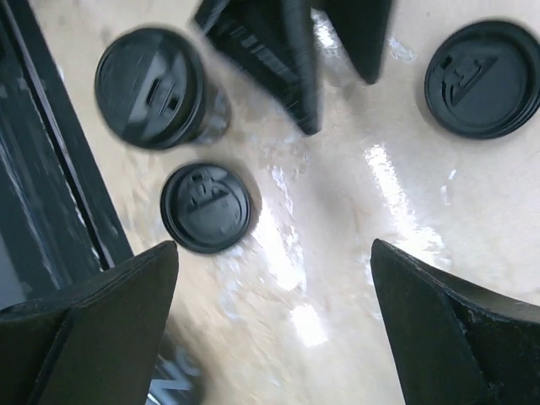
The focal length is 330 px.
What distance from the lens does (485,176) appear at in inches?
11.10

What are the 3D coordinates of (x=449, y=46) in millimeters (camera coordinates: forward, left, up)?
(270, -142, 133)

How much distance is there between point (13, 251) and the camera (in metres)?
0.389

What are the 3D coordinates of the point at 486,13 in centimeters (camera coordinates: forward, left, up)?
(27.4, -17.5, 16.2)

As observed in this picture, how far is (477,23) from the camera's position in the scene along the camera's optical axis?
25.8 cm

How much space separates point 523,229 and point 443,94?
132 millimetres

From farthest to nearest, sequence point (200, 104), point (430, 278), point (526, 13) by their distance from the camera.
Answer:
point (526, 13)
point (200, 104)
point (430, 278)

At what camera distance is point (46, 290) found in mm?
382

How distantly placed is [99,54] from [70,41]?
0.132ft

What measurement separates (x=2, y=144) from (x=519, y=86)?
0.533 m

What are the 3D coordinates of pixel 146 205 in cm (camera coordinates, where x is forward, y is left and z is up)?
(35.6, 14.0, 0.2)

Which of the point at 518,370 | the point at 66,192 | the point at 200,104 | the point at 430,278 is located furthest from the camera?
the point at 66,192

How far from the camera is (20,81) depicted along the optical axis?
37.9 centimetres

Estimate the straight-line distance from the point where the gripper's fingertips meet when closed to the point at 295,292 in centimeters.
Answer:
18.8

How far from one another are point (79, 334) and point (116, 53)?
0.223m

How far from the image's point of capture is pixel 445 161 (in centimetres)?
28.8

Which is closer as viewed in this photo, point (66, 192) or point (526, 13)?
point (526, 13)

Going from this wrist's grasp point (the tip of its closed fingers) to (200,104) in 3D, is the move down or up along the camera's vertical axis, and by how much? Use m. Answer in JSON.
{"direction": "up", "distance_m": 0.090}

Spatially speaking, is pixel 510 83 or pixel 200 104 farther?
pixel 510 83

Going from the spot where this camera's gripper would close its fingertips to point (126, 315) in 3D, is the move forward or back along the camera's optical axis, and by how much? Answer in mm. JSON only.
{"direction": "back", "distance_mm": 50}

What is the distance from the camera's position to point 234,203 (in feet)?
1.073

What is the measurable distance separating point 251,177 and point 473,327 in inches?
10.67

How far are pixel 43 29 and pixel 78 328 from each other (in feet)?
1.427

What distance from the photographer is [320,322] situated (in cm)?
32.1

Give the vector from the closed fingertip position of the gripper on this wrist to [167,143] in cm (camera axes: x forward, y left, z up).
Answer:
(9.2, 7.8, 6.4)

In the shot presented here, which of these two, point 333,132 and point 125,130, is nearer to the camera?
point 125,130

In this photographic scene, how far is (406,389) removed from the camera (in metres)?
0.110
